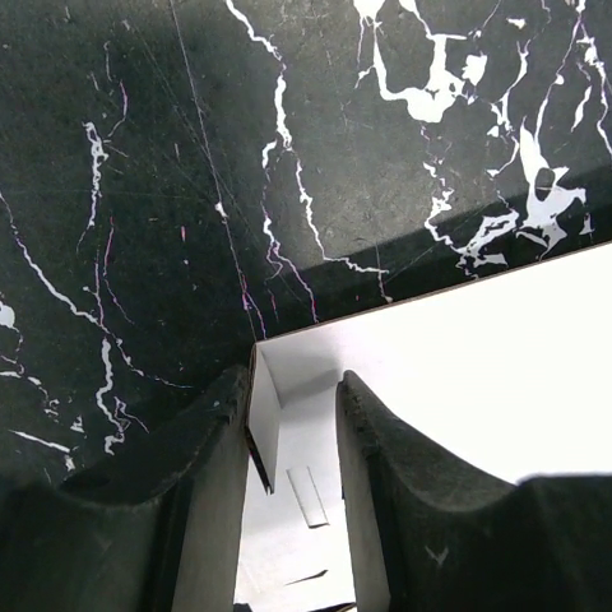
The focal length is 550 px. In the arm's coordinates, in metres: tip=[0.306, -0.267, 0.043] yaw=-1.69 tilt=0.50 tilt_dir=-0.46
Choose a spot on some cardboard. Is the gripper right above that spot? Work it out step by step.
Cardboard: pixel (515, 362)
Spot straight below the gripper: (287, 363)
Gap right in the image ≈ 0.068 m
Gap up in the image ≈ -0.003 m
Image right, in the arm's axes = (cos(yaw), sin(yaw)) = (cos(-1.69), sin(-1.69)) = (-0.119, -0.993)
Image up, in the arm's axes = (-sin(yaw), cos(yaw)) = (0.993, -0.119)
Move = gap right × image right + gap up × image up = 0.068 × (-0.119, -0.993) + (-0.003) × (0.993, -0.119) = (-0.011, -0.067) m
New position = tip + move = (0.306, -0.267) + (-0.011, -0.067) = (0.295, -0.334) m
Distance to move = √((-0.011)² + (-0.067)²) = 0.068 m
Lined up (within 0.02 m)? 0.068 ≥ 0.02, so no
